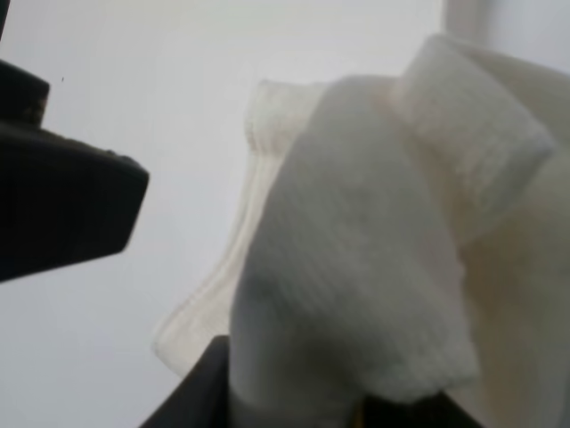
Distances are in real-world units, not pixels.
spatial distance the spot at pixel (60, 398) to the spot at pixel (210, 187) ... 19.4 cm
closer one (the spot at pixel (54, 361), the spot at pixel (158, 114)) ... the spot at pixel (158, 114)
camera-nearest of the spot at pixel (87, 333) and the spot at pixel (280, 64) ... the spot at pixel (280, 64)
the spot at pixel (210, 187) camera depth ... 27.0 cm
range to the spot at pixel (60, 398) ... 35.8 cm
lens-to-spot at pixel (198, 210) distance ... 27.6 cm
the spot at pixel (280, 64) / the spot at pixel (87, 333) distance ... 20.9 cm
